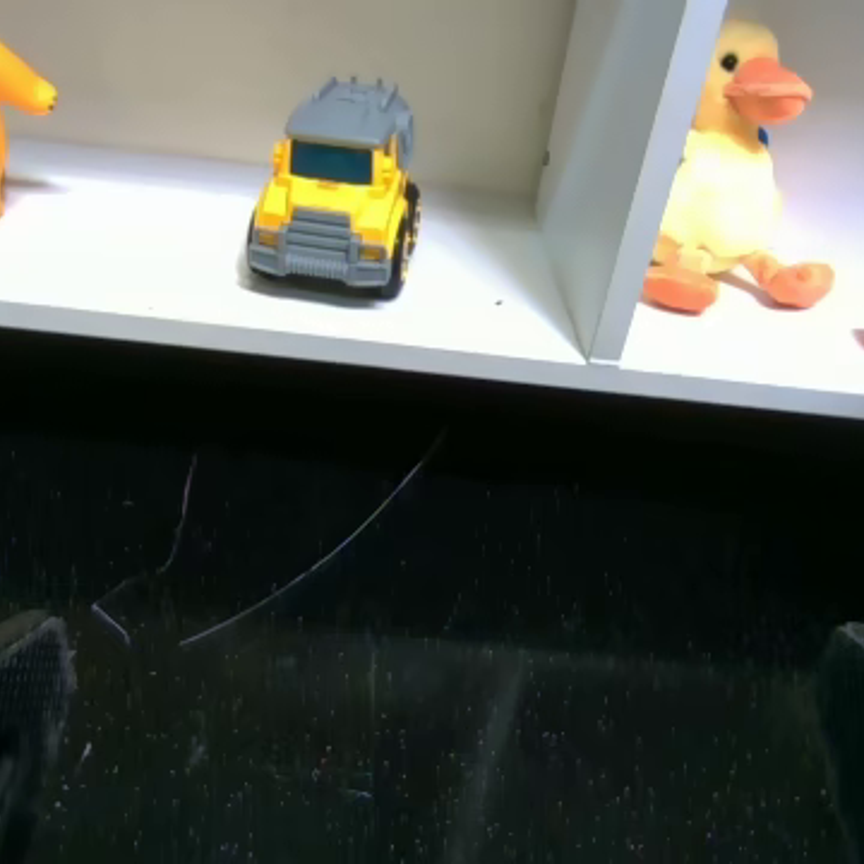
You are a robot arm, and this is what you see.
Let's figure out how wide the yellow truck is. Report lengths in cm.
Answer: about 6.0 cm
The yellow plush duck is how far from the camera? Report lengths in cm.
Answer: about 34.4 cm
Give me the depth of the yellow truck. Report lengths in cm.
Answer: about 28.9 cm
Between the yellow plush duck seen at <726, 200> and the yellow truck seen at <334, 214>, what's the distance? Report lengths in cm.
Answer: about 17.9 cm
